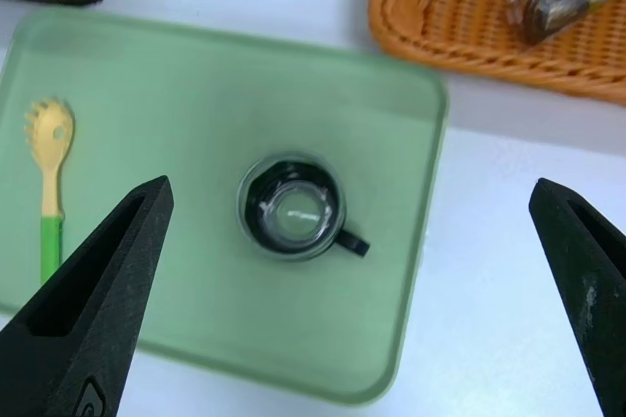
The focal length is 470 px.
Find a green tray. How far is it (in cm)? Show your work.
Location: (192, 100)
Edges: (158, 354), (243, 36)
Size in the image = sqrt((243 - 158)^2 + (354 - 36)^2) = 329 px
Real size ≈ 27.0 cm
Distance = focal length * real size / size in the image = 470 * 27.0 / 329 = 38.6 cm
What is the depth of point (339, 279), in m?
0.36
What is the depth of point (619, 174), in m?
0.35
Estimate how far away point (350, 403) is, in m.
0.35
